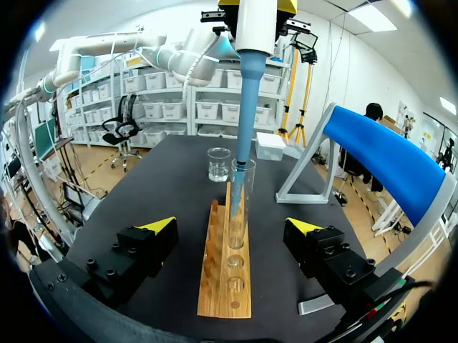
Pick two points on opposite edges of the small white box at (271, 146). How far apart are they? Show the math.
Real size: about 11.0 cm
Edge pixels: (255, 145), (284, 148)
Size in the image = sqrt((284 - 255)^2 + (148 - 145)^2) = 29 px
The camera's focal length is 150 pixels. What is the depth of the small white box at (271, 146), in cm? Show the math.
Depth = focal length * real size / size in the image = 150 * 11.0 / 29 = 56.9 cm
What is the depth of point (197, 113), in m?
1.875
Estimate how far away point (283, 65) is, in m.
1.400
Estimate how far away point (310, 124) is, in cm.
221.0
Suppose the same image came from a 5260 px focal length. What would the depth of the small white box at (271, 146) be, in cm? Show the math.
Depth = focal length * real size / size in the image = 5260 * 11.0 / 29 = 1995.2 cm
